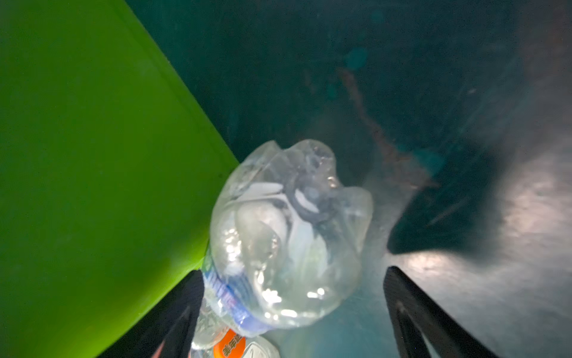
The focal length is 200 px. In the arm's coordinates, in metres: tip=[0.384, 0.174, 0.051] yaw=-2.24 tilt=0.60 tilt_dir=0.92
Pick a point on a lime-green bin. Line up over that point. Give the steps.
Lime-green bin: at (118, 162)
Spot straight below the gripper: (319, 228)
Gap right in the image ≈ -0.078 m
Gap up in the image ≈ 0.045 m
Image right, in the arm's axes = (cos(yaw), sin(yaw)) = (cos(-2.24), sin(-2.24)) = (-0.620, -0.784)
Image up, in the arm's axes = (-sin(yaw), cos(yaw)) = (0.784, -0.620)
Move = gap right × image right + gap up × image up = -0.078 × (-0.620, -0.784) + 0.045 × (0.784, -0.620) = (0.084, 0.033) m
New position = tip + move = (0.384, 0.174) + (0.084, 0.033) = (0.468, 0.207) m
Distance to move = √(0.084² + 0.033²) = 0.090 m
Already lined up (within 0.02 m)? 0.090 ≥ 0.02, so no
